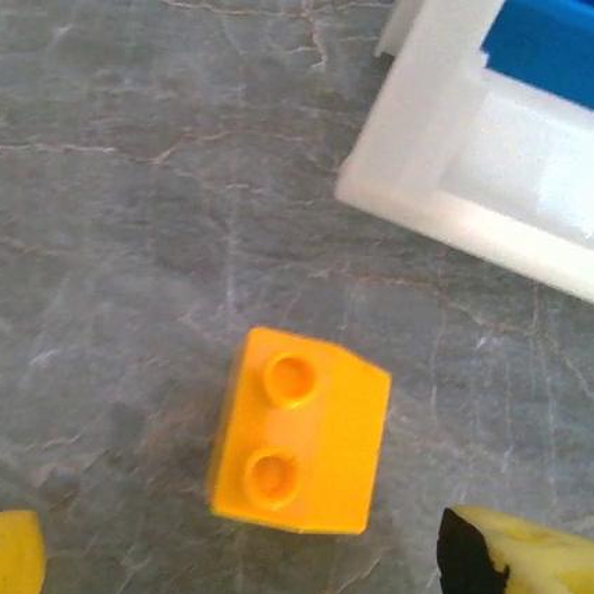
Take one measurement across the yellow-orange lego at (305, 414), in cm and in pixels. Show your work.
True size ≈ 3.1 cm
Opposite edges: (282, 528), (321, 341)
Size in pixels = √((321 - 282)² + (528 - 341)²) = 191 px
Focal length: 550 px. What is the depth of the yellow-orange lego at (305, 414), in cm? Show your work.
Depth = focal length · true size / size in pixels = 550 · 3.1 / 191 = 8.9 cm
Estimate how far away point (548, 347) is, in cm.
12.9
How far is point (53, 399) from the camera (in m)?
0.12
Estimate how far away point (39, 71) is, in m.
0.13
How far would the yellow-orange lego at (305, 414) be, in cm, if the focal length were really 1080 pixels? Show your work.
Depth = focal length · true size / size in pixels = 1080 · 3.1 / 191 = 17.5 cm
